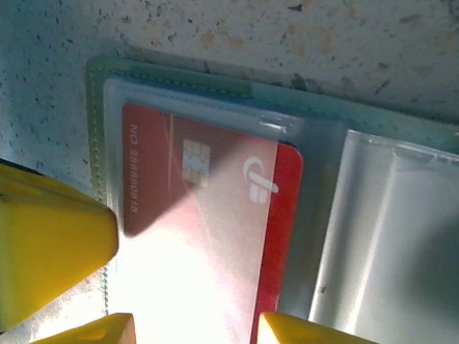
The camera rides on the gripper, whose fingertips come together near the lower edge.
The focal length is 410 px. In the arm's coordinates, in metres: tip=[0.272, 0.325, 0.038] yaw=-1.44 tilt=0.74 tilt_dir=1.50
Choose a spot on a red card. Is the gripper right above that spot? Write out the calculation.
Red card: at (211, 199)
Spot straight below the gripper: (237, 301)
Gap right in the picture ~ -0.008 m
Gap up in the picture ~ 0.026 m
Picture right, in the arm's axes = (cos(yaw), sin(yaw)) = (cos(-1.44), sin(-1.44)) = (0.130, -0.991)
Picture up, in the arm's axes = (-sin(yaw), cos(yaw)) = (0.991, 0.130)
Move = gap right * picture right + gap up * picture up = -0.008 * (0.130, -0.991) + 0.026 * (0.991, 0.130) = (0.025, 0.011) m
Target = tip + move = (0.272, 0.325) + (0.025, 0.011) = (0.297, 0.336) m
Length of the move = sqrt(0.025**2 + 0.011**2) = 0.027 m
Lined up (within 0.02 m)? 0.027 >= 0.02, so no
